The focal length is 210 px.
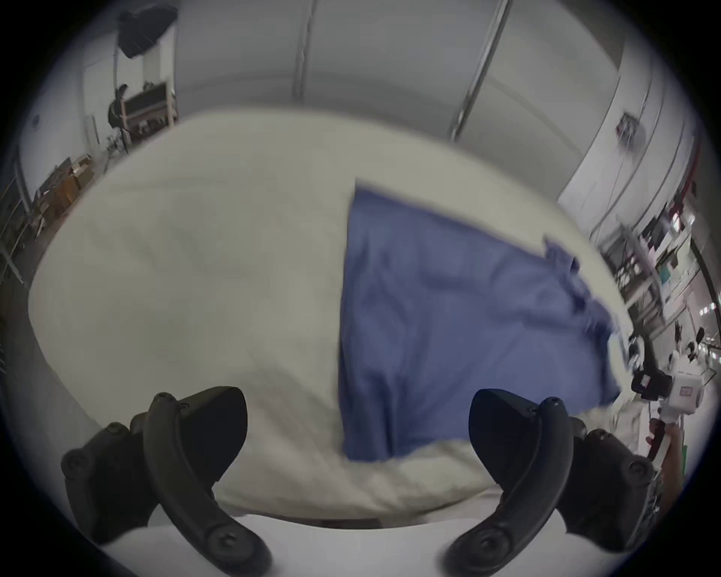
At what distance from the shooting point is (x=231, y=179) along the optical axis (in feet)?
0.93

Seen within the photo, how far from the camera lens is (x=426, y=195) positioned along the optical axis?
1.195 ft

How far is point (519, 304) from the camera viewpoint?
0.26m

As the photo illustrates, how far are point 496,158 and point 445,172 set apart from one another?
1.19 meters

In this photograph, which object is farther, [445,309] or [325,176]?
[325,176]

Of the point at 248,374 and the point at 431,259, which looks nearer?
the point at 248,374

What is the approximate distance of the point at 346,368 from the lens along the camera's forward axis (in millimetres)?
180

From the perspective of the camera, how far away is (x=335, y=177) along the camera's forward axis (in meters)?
0.33

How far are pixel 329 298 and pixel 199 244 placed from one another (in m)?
0.17

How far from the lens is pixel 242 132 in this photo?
423 mm

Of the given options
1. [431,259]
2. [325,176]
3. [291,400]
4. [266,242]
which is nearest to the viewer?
[291,400]

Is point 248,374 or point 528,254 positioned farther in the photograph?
point 528,254

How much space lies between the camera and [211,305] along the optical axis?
0.17 meters

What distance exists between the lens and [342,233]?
258 millimetres

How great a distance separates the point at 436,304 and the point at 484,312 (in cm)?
7.3

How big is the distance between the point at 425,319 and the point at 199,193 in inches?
14.74

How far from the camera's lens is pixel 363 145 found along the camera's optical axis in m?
0.45

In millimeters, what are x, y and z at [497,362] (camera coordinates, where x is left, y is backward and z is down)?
(-164, -215, 89)

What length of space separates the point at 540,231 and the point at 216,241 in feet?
2.46

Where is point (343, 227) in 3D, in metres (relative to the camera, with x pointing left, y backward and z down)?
(0.023, -0.265, -0.079)

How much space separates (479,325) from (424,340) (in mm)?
83

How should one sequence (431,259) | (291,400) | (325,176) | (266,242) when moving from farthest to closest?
(325,176) > (431,259) > (266,242) > (291,400)

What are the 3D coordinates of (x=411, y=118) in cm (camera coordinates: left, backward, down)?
(-31.1, -102.4, -106.3)
